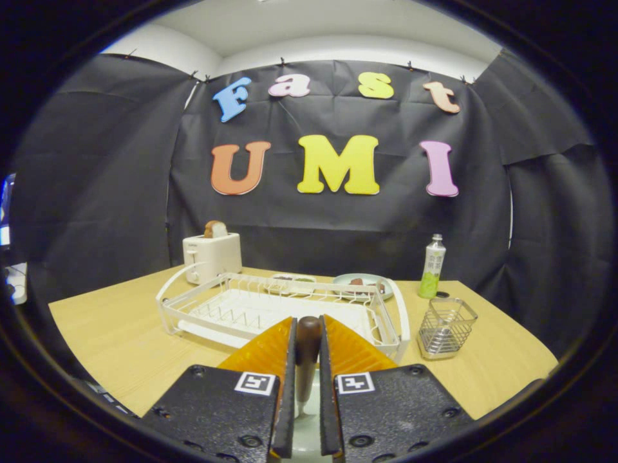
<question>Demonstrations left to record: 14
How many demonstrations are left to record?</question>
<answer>There are 14 demonstrations left to record.</answer>
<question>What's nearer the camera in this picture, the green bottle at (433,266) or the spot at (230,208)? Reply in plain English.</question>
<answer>The green bottle at (433,266) is closer.</answer>
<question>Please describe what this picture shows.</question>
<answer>A wide-angle view past a gripper shows a table with a white dish rack, a toaster holding bread, a bottle and a wire basket, in front of a dark curtain bearing colourful letters.</answer>
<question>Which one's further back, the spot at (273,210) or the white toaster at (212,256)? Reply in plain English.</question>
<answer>The spot at (273,210).</answer>
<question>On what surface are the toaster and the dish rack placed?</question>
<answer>A light wooden table</answer>
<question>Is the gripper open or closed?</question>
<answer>The gripper is closed around an object with a dark brown end.</answer>
